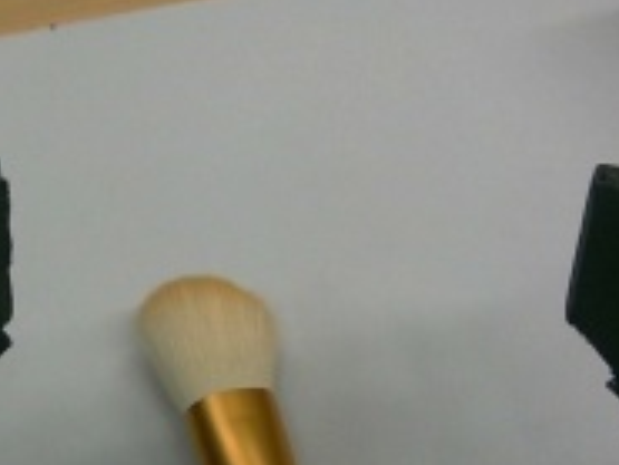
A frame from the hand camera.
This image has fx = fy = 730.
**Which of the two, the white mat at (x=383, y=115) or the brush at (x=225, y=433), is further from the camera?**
the white mat

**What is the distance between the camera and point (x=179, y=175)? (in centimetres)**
around 23.3 centimetres

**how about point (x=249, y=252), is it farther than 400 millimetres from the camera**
nope

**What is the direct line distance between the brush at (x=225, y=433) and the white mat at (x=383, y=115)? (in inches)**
around 5.2 inches

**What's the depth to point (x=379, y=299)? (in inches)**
around 8.1 inches

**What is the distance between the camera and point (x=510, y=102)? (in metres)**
around 0.259 metres

